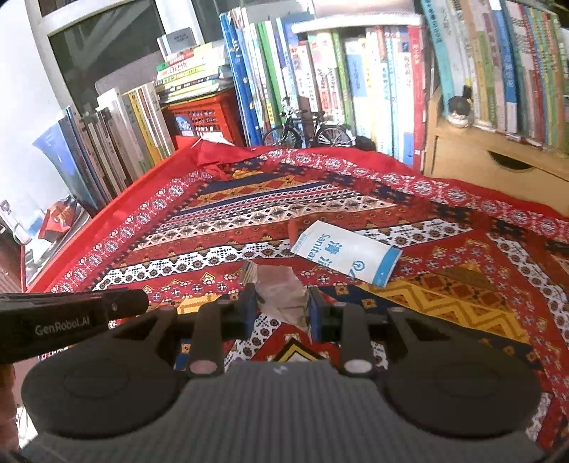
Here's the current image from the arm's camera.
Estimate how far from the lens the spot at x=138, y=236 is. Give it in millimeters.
about 411 millimeters
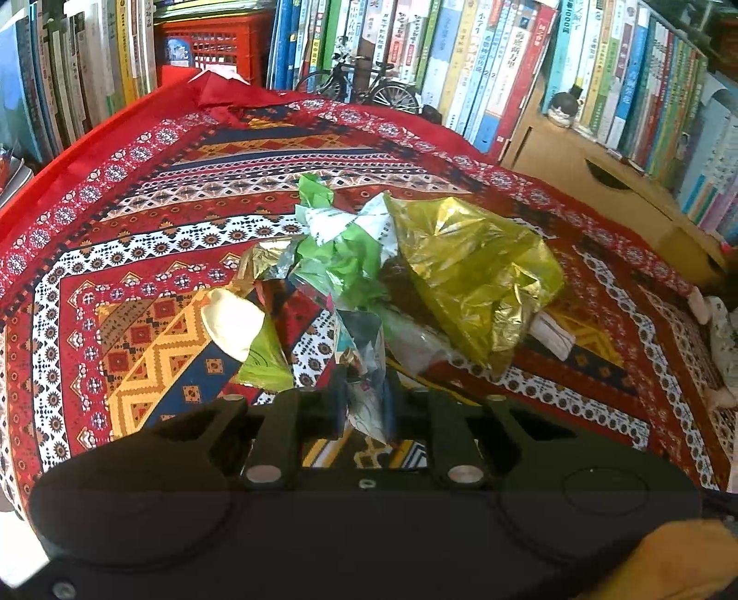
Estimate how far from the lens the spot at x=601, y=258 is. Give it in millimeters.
about 348 millimeters
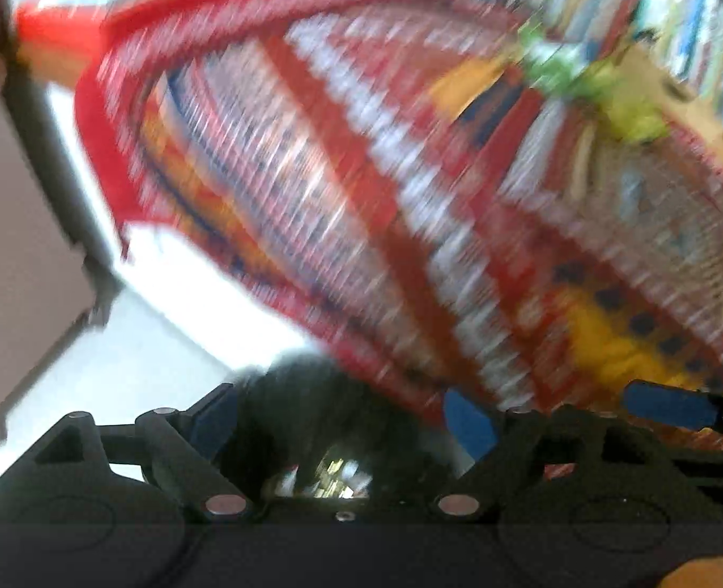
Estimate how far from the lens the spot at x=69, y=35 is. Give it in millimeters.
about 271 millimeters
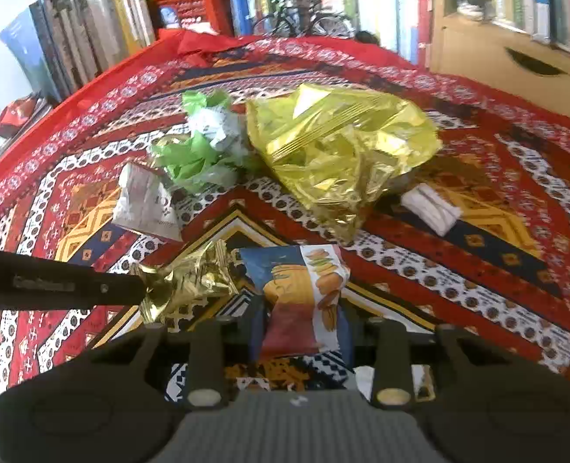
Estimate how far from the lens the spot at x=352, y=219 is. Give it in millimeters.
about 220 millimeters
